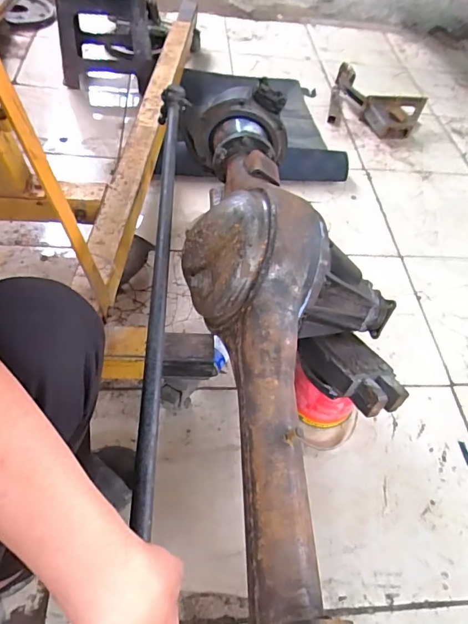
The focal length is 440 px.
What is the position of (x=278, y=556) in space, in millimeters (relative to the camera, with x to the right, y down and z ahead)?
(45, 250, 452)

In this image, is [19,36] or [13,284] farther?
[19,36]

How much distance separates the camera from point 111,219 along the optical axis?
3.115 feet

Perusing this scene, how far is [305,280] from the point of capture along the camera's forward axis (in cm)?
61.7

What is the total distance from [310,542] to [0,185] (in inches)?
34.70

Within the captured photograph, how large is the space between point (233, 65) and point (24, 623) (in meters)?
1.752

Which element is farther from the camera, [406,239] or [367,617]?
[406,239]

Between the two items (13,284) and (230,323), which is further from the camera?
(230,323)

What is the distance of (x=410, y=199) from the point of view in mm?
1267

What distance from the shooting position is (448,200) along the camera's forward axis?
1263mm

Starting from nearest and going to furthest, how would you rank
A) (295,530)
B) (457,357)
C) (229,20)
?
1. (295,530)
2. (457,357)
3. (229,20)

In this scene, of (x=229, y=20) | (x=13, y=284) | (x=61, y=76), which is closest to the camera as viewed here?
(x=13, y=284)

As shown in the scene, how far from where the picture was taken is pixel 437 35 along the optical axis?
1668 mm

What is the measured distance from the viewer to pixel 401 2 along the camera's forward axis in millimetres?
1761

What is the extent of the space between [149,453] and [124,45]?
5.020 ft

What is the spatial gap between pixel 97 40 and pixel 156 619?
1707 millimetres

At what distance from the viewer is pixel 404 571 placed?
74.3 cm

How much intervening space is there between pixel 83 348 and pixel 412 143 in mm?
1315

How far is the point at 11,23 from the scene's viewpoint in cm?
157.1

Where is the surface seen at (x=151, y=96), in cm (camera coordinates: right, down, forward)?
(-22.6, -58.7, 120.6)

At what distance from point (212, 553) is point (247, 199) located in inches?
22.80

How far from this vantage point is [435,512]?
800mm

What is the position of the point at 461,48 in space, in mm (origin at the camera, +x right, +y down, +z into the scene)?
(829, -960, 1613)
